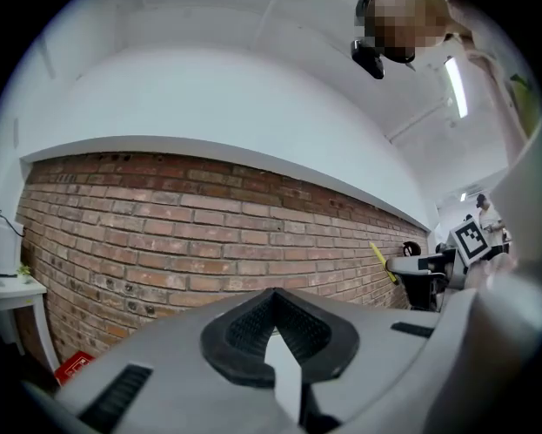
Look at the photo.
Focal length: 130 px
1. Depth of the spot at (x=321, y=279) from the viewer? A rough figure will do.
56 centimeters
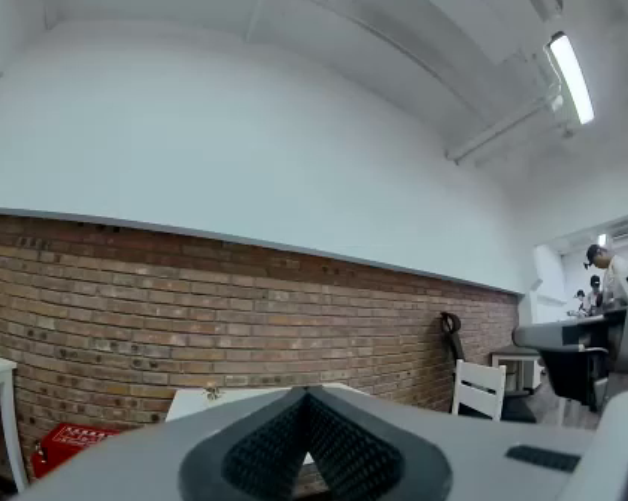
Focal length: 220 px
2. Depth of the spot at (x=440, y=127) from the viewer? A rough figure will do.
225 centimeters
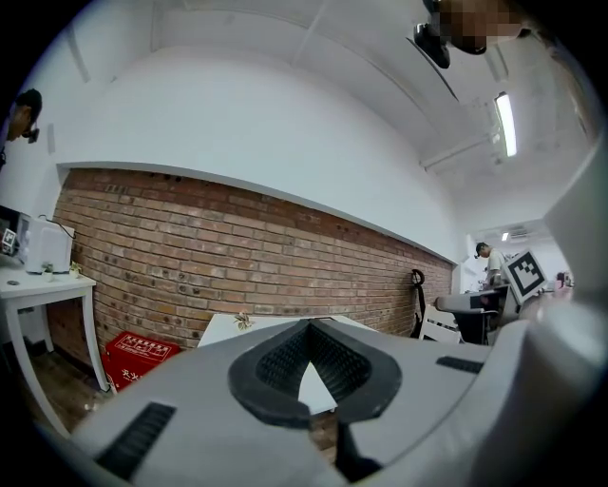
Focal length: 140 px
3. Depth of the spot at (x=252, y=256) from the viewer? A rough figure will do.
75 centimeters
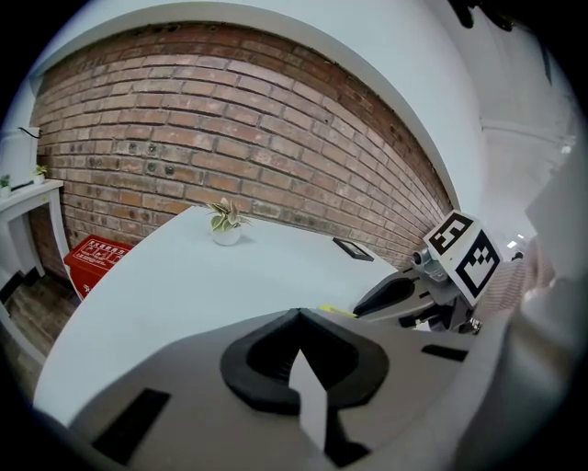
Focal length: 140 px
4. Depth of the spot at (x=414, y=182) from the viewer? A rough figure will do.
69 centimeters
